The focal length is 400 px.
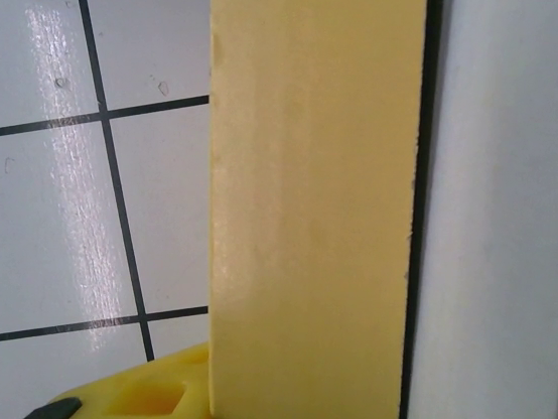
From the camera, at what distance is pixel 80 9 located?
0.603ft

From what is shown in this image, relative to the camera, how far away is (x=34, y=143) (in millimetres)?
192

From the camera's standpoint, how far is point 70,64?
7.35 inches

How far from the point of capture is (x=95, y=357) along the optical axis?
203 mm

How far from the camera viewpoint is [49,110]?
0.189m

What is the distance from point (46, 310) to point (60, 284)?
0.052 feet

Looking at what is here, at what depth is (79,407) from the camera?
63 millimetres

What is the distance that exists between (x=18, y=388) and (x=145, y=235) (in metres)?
0.106

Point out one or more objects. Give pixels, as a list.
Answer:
- paper box (312, 203)

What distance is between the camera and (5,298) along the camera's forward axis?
20.1cm

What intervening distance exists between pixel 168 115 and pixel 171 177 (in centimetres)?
2.9

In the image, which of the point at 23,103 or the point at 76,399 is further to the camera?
the point at 23,103

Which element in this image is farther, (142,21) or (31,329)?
(31,329)

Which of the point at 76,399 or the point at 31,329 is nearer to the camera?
the point at 76,399

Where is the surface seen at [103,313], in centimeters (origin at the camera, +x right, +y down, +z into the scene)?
(-8.7, 5.2, 20.0)

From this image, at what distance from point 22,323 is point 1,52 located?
0.431 feet

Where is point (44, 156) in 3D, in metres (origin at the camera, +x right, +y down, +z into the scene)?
(-0.112, -0.025, 0.192)

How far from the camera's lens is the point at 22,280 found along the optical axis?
0.656ft
